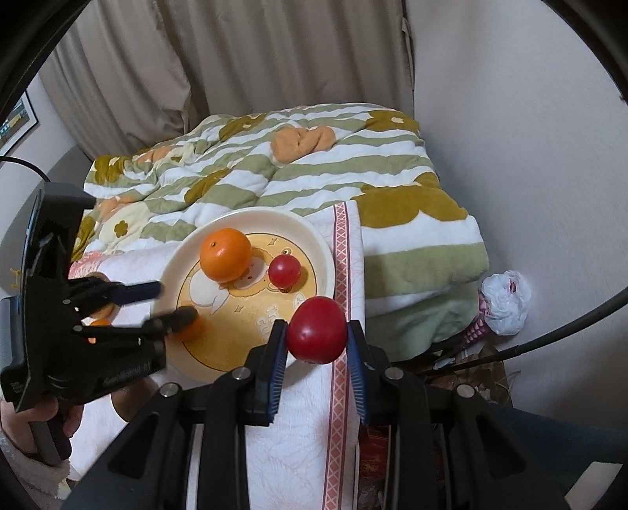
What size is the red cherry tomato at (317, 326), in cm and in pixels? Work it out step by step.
Actual size: about 3.3 cm
Edges: (311, 362), (323, 296)
Apparent size = sqrt((323 - 311)^2 + (362 - 296)^2) = 67 px
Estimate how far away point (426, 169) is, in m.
0.556
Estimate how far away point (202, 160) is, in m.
0.833
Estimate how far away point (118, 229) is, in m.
0.663
